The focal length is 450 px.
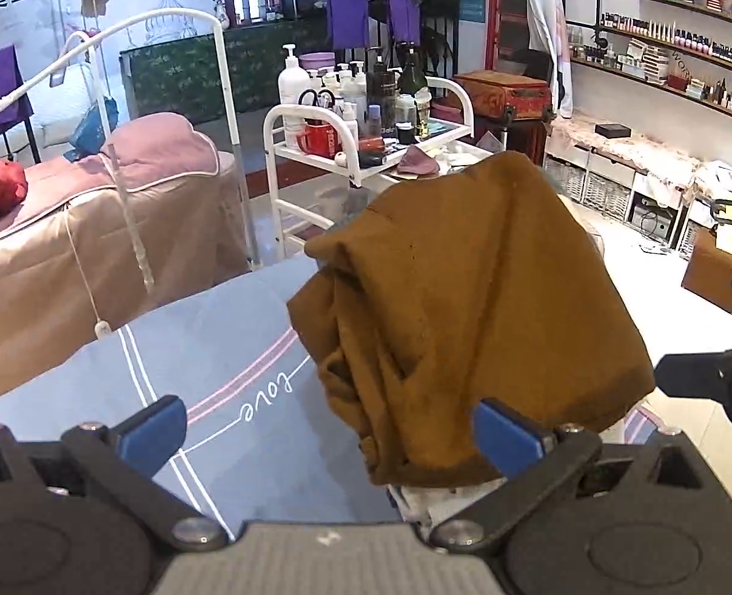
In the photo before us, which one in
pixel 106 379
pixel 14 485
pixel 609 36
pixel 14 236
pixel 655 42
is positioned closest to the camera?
pixel 14 485

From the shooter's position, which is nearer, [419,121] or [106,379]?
[106,379]

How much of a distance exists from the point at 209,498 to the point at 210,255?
1027 millimetres

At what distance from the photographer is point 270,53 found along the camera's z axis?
324.5 cm

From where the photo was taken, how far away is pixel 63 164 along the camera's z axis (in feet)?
4.25

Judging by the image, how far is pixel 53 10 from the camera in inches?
92.54

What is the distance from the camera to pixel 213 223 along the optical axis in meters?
1.30

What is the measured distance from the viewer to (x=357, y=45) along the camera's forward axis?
7.670ft

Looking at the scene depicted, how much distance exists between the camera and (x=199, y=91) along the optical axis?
307.0cm

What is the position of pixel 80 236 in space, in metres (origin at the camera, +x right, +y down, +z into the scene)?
(-0.705, -0.153, 0.958)

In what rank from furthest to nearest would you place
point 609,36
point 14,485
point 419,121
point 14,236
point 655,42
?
point 609,36 > point 655,42 > point 419,121 > point 14,236 > point 14,485

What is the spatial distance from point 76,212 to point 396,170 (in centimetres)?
81.0

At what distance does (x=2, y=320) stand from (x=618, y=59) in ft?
9.78

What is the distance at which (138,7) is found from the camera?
2.75 metres

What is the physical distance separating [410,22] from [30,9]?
9.536 ft

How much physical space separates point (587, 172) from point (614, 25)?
0.89m

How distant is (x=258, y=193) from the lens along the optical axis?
7.687 ft

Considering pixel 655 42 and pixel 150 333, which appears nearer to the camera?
pixel 150 333

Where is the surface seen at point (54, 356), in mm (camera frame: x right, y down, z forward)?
(-844, 163, 1016)

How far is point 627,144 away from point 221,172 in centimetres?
209.1

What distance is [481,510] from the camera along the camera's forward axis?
67mm

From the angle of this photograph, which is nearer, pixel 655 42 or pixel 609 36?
pixel 655 42

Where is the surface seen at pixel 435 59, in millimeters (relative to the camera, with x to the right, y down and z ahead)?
(522, -1678, 2882)
